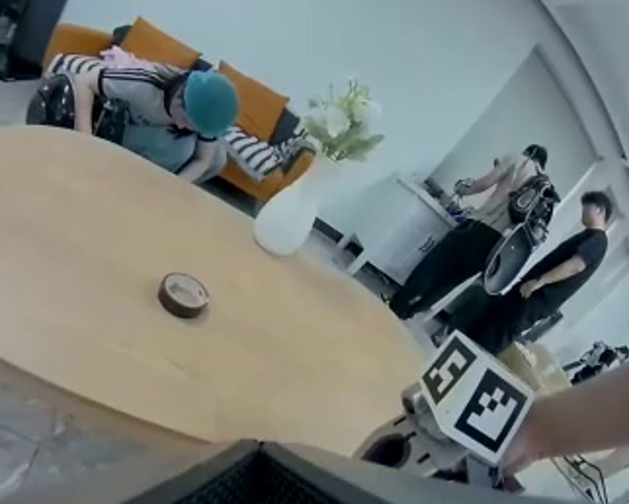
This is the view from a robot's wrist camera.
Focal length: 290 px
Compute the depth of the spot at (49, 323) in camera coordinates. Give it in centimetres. 18.4
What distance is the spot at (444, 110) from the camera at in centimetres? 224.7
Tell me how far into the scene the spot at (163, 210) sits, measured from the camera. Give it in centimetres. 43.7
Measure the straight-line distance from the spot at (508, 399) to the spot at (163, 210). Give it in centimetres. 49.5
